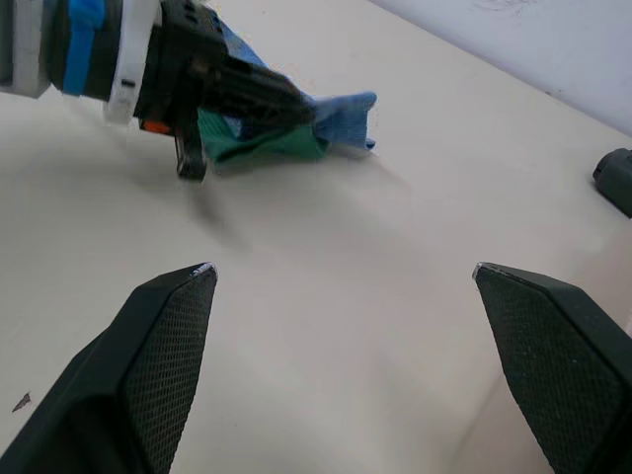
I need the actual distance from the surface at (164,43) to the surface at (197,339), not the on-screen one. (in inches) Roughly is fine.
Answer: 6 inches
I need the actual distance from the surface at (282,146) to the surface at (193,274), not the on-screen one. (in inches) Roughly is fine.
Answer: 8 inches
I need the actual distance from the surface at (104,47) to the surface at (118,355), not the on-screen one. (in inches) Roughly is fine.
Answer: 6 inches
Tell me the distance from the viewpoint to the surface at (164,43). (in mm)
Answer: 175 millimeters
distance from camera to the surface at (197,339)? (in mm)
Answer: 88 millimeters
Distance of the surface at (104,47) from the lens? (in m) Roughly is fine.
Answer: 0.17 meters
